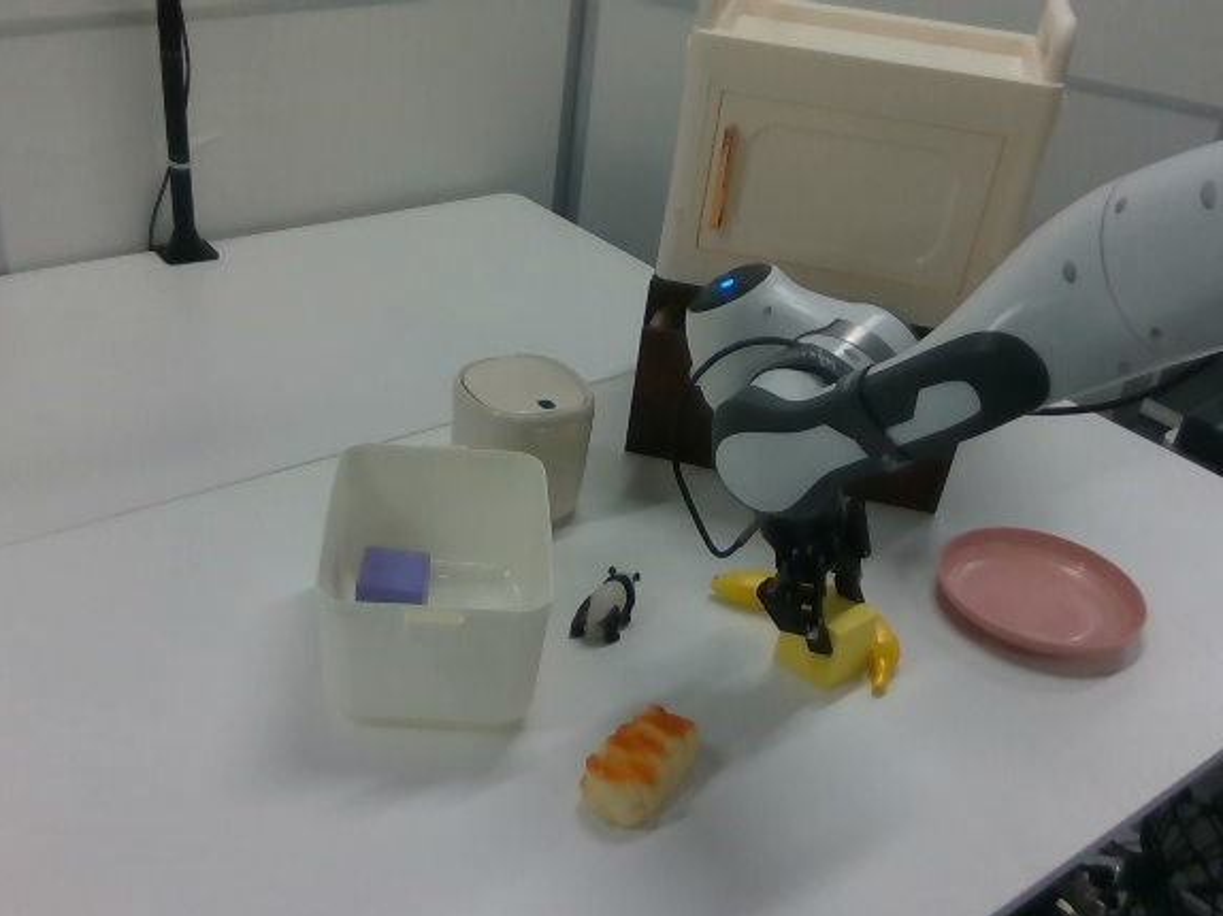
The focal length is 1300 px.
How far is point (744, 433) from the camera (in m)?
0.873
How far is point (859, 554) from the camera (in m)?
1.148
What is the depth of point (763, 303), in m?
0.939
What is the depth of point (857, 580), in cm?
114.5
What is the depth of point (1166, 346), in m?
0.698
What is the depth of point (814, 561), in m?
1.086
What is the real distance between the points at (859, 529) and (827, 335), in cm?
27.2
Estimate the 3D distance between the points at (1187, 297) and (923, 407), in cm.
15.8
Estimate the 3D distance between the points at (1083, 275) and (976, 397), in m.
0.088
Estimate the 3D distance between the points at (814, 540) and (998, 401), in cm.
32.4
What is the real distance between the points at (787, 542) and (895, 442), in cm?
26.9
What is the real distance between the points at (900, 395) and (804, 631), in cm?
35.4
